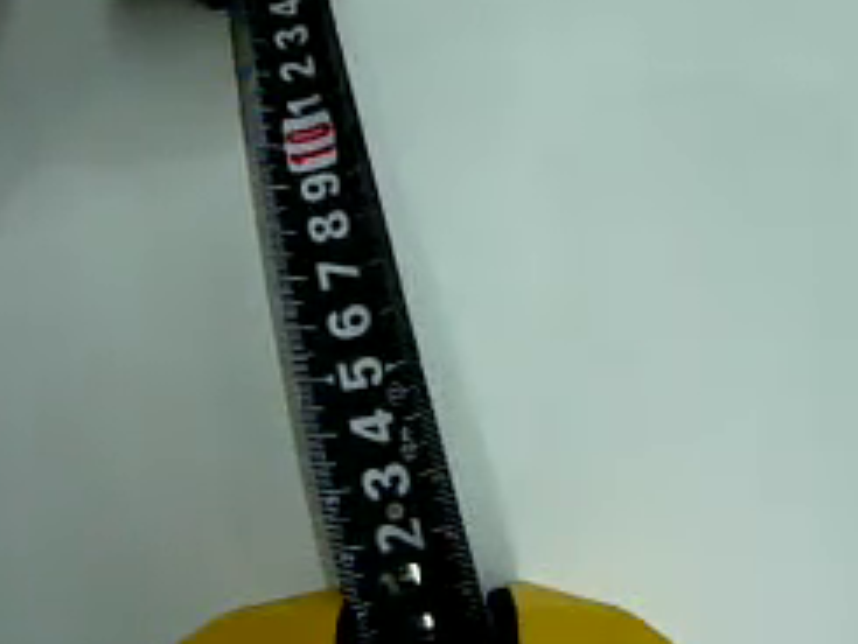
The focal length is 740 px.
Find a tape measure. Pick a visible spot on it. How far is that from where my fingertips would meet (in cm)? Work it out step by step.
Where the fingertips would meet: pixel (452, 562), depth ≈ 12.5 cm
Tape measure: pixel (376, 467), depth ≈ 11.4 cm
Ahead = object depth − fingertip depth = 11.4 − 12.5 = -1.1 cm
Right of the fingertips ≈ -1.3 cm
Down from the fingertips ≈ -2.3 cm
Straight-line distance = √(ahead² + right² + down²) = √((-1.1)² + (-1.3)² + (-2.3)²) = 2.9 cm
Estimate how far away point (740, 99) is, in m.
0.16
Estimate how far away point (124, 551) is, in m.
0.13
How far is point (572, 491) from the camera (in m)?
0.13
